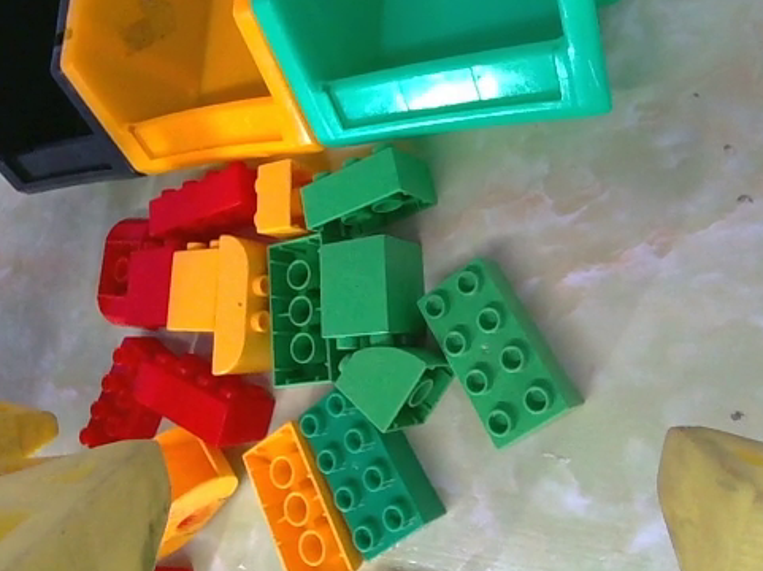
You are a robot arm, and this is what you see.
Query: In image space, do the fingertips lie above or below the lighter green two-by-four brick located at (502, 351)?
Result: below
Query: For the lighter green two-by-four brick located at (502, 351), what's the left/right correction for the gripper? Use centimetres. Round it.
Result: 3 centimetres to the right
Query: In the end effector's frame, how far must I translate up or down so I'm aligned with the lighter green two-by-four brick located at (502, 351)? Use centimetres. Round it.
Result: 6 centimetres down
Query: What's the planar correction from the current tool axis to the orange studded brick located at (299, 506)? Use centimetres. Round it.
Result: 4 centimetres to the left, then 15 centimetres down
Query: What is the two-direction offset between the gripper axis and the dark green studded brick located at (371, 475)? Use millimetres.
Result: 13 millimetres to the left, then 118 millimetres down
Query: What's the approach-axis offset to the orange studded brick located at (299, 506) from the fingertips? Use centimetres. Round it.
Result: 12 centimetres
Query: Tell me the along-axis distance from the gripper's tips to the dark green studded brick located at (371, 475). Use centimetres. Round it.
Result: 11 centimetres
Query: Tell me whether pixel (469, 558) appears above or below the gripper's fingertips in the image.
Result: below
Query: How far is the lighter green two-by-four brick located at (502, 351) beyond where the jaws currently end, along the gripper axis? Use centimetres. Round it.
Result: 11 centimetres
